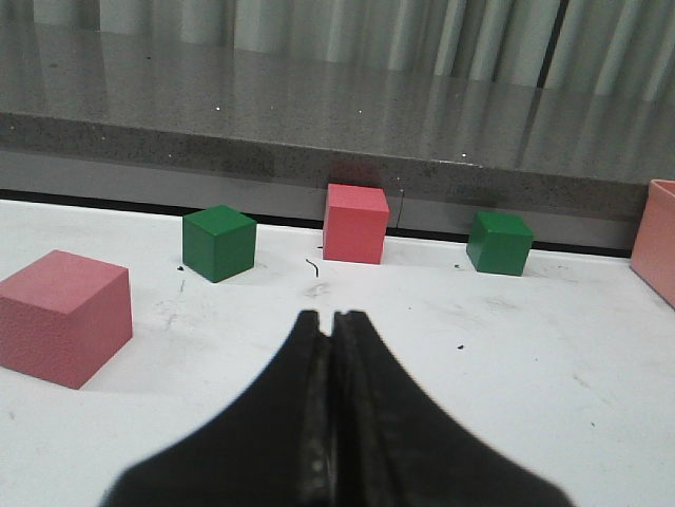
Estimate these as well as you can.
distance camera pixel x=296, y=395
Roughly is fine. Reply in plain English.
Close to 8 centimeters.
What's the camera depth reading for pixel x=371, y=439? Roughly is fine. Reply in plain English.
Pixel x=371, y=439 sits about 7 centimeters away.
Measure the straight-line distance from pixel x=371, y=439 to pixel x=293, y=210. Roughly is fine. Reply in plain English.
That's roughly 52 centimeters.
